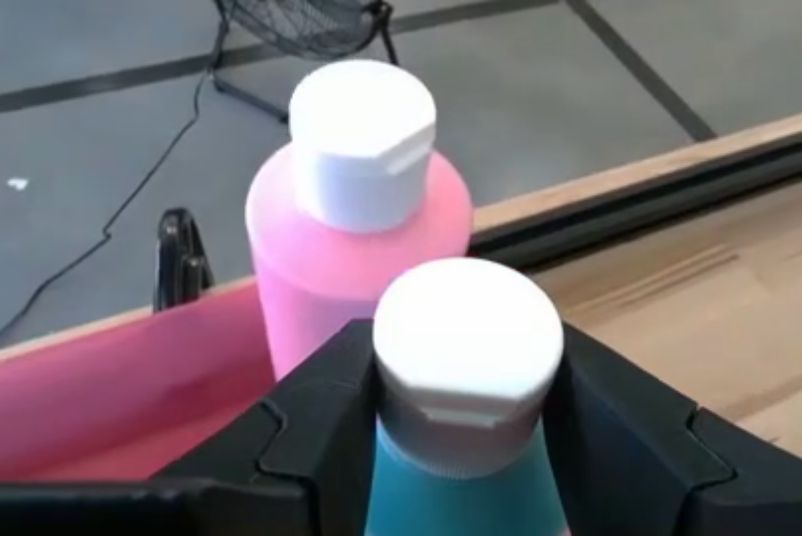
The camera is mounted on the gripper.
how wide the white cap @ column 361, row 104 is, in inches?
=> Approximately 1.0 in.
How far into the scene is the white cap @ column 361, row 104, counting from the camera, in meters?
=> Its depth is about 0.119 m.
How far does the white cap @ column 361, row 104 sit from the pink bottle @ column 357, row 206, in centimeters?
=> That's roughly 1.9 cm.
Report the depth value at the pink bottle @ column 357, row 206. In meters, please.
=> The depth is 0.122 m.
